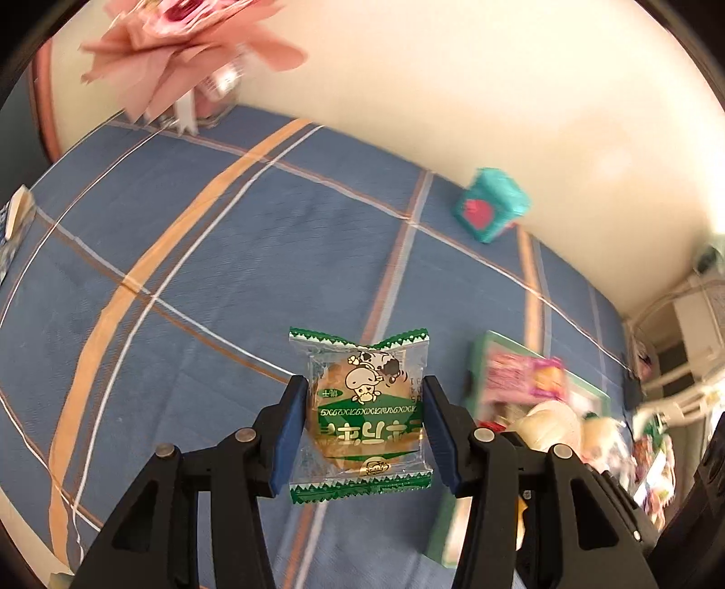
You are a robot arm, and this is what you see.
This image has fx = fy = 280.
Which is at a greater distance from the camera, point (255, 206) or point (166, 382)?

Point (255, 206).

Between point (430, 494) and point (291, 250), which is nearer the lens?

Point (430, 494).

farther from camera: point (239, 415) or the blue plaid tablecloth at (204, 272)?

The blue plaid tablecloth at (204, 272).

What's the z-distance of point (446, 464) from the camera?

7.4 cm.

